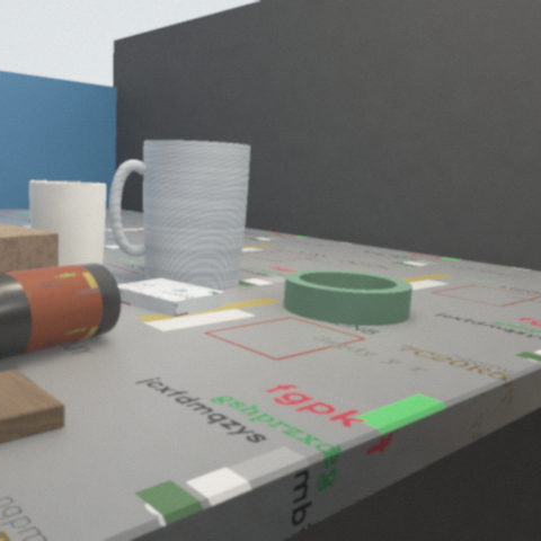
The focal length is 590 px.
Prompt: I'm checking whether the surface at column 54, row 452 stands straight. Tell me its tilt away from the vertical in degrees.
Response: 90 deg

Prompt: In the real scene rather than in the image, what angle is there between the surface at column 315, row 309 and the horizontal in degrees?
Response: 90 deg

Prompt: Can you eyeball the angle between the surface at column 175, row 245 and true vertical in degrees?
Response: 3 deg

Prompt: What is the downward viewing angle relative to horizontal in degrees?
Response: 9 deg

